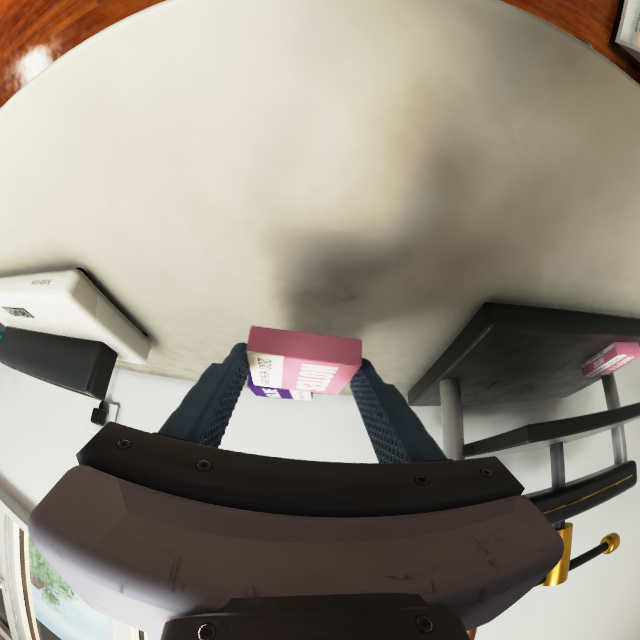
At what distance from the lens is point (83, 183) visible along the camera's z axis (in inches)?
5.58

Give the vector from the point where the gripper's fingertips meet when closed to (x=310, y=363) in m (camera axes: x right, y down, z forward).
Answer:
(0.007, -0.005, -0.021)

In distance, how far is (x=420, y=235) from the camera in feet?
0.594

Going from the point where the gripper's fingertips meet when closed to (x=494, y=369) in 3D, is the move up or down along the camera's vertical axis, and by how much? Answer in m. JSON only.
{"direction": "down", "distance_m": 0.028}

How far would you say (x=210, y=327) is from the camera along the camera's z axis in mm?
326

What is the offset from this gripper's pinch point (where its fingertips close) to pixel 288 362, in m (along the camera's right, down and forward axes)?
(-0.007, -0.006, -0.020)

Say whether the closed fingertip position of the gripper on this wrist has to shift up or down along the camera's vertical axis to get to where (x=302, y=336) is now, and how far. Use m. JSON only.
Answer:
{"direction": "up", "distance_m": 0.023}

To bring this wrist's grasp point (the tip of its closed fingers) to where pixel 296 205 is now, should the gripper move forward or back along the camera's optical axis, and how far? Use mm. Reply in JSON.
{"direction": "back", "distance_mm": 36}

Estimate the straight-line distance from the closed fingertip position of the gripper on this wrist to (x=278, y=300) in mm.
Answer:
84

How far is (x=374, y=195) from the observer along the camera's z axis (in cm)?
15.7

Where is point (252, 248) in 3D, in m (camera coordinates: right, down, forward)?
(-0.051, -0.054, 0.206)

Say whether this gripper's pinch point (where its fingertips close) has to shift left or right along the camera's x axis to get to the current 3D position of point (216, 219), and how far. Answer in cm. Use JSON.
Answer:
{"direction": "left", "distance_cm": 5.8}

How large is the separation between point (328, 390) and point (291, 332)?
77 millimetres

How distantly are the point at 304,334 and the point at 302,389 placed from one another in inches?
2.86

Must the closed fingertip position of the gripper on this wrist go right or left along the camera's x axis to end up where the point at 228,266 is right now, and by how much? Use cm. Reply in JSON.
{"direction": "left", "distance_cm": 6.2}

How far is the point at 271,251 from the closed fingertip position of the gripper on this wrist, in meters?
0.088

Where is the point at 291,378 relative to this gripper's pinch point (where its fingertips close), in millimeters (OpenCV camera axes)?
(-8, 11, 10)

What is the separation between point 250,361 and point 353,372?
0.071 meters

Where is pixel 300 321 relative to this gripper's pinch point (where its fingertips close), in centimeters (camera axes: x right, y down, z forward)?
(-0.7, -3.2, 9.2)

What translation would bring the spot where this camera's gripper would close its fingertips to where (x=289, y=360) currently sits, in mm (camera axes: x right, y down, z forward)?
(-6, -8, -23)
